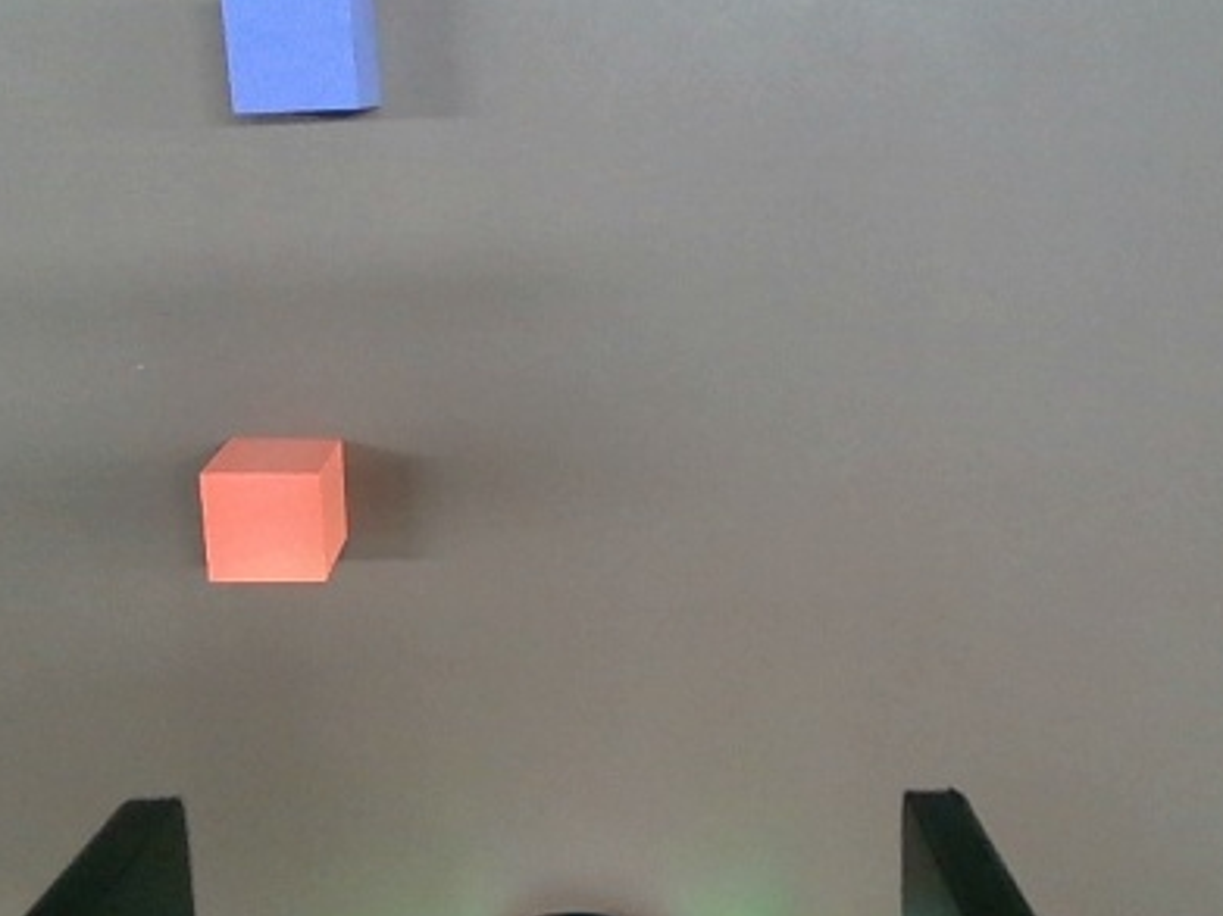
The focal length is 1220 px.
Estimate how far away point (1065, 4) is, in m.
0.62
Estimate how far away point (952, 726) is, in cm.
72.4
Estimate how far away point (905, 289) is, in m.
0.66
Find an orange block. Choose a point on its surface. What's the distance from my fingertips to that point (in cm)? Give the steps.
Where the fingertips would meet: at (547, 814), depth ≈ 16.4 cm
Orange block: at (276, 508), depth ≈ 62.3 cm
Forward = object depth - fingertip depth = 62.3 - 16.4 = 45.9 cm
Right of the fingertips ≈ -16.9 cm
Down from the fingertips ≈ 0.9 cm
Total distance = √(forward² + right² + down²) = √(45.9² + (-16.9)² + 0.9²) = 48.9 cm
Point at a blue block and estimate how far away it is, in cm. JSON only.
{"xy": [295, 32], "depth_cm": 56.4}
